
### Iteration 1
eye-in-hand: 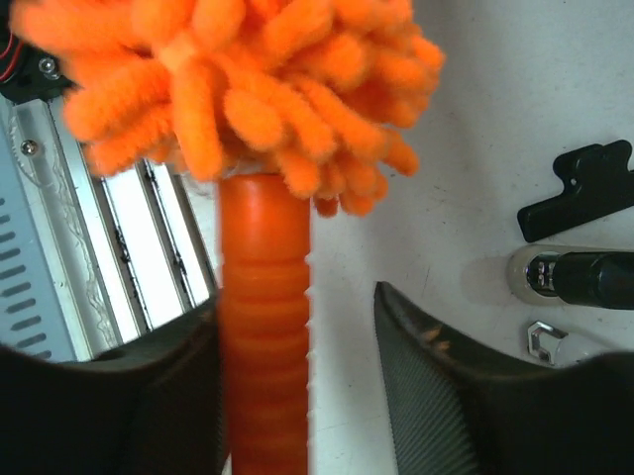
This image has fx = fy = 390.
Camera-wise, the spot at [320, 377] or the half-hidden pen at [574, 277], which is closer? The half-hidden pen at [574, 277]

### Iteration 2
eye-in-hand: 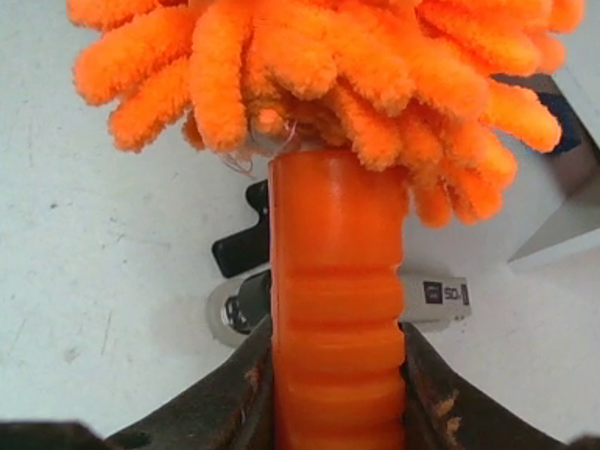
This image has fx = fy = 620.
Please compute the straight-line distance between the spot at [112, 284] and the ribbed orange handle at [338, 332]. 0.23 m
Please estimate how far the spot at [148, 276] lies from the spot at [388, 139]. 0.25 m
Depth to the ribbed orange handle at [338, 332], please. 0.10 m
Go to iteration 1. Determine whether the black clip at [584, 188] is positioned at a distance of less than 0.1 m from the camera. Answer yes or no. No

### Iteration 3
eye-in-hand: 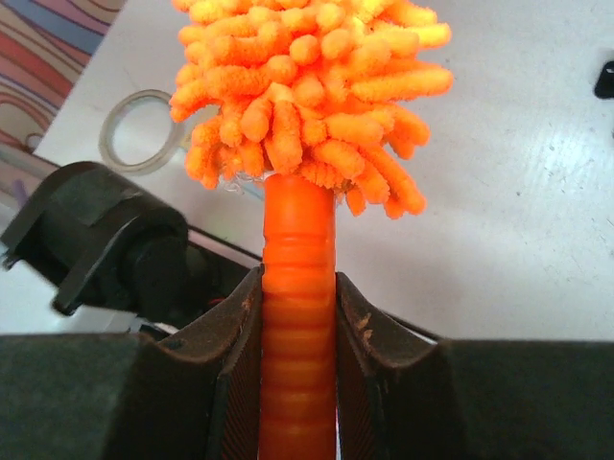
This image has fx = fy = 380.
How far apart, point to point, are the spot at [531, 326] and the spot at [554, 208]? 0.09 m
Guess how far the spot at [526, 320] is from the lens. 0.27 m
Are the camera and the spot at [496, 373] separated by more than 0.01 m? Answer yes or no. Yes
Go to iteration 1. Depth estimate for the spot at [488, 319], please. 0.24 m
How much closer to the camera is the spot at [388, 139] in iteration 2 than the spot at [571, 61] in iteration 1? 0.16 m

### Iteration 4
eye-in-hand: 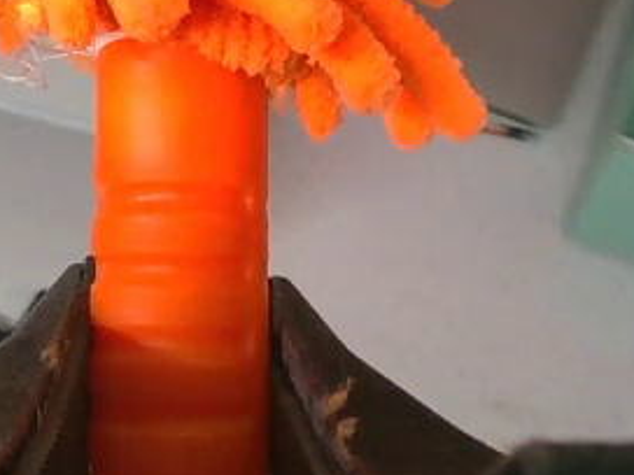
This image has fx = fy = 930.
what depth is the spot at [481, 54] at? 0.64 m
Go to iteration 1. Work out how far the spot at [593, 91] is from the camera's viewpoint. 0.25 m
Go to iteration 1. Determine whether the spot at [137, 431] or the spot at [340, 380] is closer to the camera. The spot at [137, 431]
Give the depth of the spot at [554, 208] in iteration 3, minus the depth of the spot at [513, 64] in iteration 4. -0.36 m
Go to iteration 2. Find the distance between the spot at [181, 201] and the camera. 0.34 m
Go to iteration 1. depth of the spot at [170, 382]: 0.07 m
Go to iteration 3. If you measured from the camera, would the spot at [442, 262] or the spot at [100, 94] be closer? The spot at [442, 262]
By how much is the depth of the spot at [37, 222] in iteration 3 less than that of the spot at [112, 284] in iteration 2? 0.11 m
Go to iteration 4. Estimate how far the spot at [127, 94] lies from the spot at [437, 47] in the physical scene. 0.04 m
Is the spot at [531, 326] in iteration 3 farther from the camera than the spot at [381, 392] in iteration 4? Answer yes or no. Yes
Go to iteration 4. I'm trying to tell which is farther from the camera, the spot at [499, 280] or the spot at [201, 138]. The spot at [499, 280]
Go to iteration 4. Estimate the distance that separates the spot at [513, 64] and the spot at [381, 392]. 0.57 m
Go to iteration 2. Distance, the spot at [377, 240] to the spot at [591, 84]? 0.28 m
